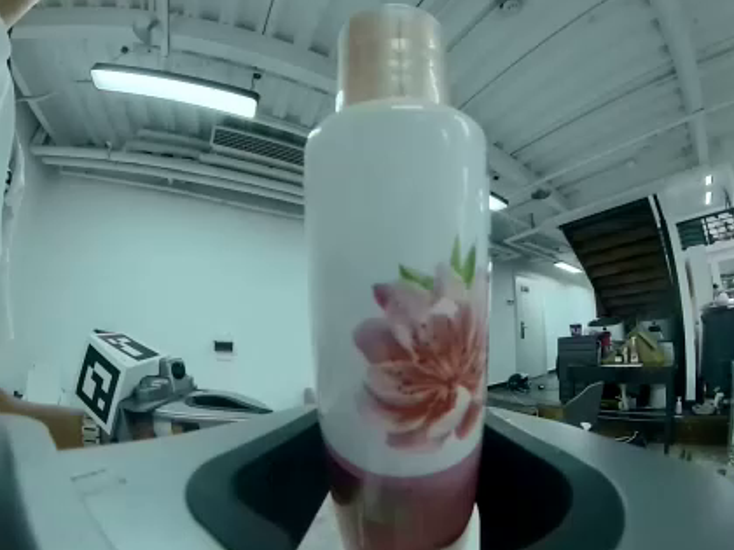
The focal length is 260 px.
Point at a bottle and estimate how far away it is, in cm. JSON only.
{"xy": [395, 166], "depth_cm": 7.0}
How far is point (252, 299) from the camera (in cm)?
244.2
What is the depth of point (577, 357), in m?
2.903
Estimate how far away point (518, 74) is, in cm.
146.3
